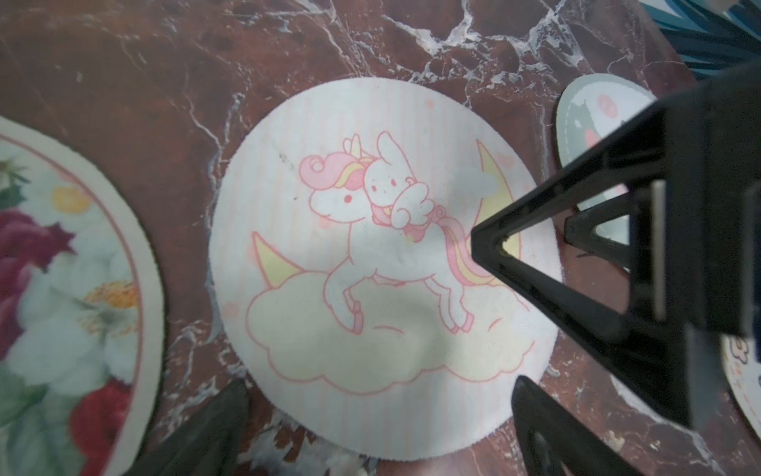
**Question:** Forward distance along the gripper's axis, fingertips to the unicorn coaster at (371, 268)? Roughly is fine.
**Answer:** 4 centimetres

**Question:** Robot, how far up or down in your own frame do you need to shift to line up with the unicorn coaster at (371, 268)? Roughly is fine.
**Answer:** up by 2 centimetres

